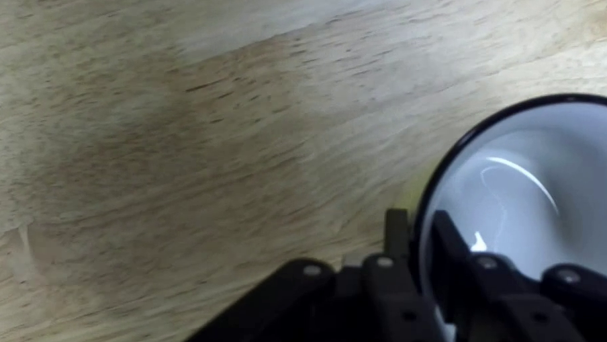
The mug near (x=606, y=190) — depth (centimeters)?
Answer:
17.9
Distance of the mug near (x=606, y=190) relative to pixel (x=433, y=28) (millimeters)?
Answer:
109
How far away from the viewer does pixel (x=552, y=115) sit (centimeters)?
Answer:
16.4
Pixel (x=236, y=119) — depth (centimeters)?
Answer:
24.4
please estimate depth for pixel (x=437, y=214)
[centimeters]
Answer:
16.0
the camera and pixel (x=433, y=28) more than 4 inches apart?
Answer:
Yes.
